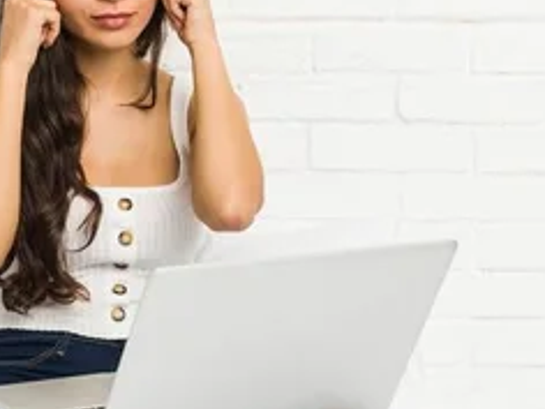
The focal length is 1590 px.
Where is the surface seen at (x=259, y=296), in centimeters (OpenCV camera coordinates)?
(-1, 9, 147)

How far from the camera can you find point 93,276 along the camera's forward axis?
1.99 meters

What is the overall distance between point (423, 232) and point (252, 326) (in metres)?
0.83

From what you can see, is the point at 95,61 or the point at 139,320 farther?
the point at 95,61

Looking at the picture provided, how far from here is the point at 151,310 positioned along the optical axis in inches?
55.4

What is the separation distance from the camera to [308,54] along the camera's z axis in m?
2.22

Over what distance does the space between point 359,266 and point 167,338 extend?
0.67 ft

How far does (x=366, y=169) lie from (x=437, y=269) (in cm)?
68

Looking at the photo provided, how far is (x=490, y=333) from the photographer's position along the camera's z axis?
2.32 meters

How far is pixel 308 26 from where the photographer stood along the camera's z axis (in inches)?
87.5

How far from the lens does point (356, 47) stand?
87.9 inches

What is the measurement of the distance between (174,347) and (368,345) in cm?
25

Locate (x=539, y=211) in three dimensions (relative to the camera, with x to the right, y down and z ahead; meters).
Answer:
(0.38, 0.01, 2.30)

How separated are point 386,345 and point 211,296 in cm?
27

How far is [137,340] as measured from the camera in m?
1.42

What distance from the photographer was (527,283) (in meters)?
2.31

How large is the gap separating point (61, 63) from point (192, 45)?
18cm

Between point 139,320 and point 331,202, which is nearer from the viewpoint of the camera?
point 139,320

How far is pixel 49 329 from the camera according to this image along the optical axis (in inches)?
77.4

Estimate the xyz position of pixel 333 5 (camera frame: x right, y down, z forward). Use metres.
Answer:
(0.09, -0.28, 2.23)
